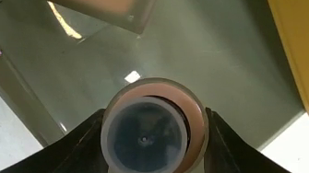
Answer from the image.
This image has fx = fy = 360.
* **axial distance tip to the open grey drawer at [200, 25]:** 7.4 centimetres
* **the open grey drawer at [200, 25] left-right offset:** right 2.2 centimetres
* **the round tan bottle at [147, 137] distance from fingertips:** 3.7 centimetres
